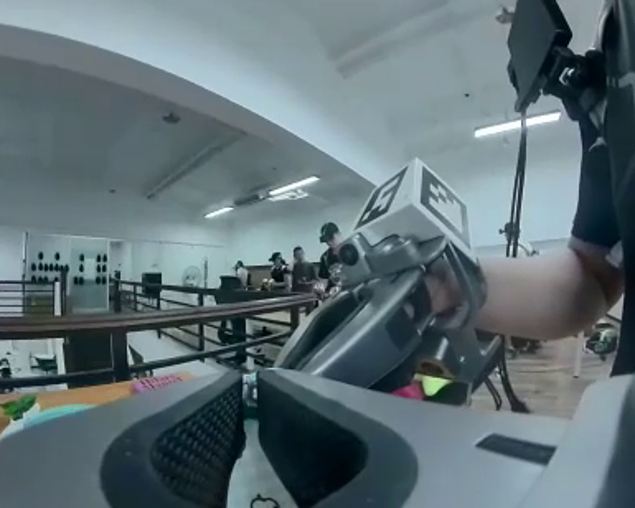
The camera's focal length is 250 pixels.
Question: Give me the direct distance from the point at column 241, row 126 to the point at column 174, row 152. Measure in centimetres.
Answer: roughly 325.6 cm

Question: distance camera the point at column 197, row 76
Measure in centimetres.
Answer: It's roughly 102.2 cm from the lens.

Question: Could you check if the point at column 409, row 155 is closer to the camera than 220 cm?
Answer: nope

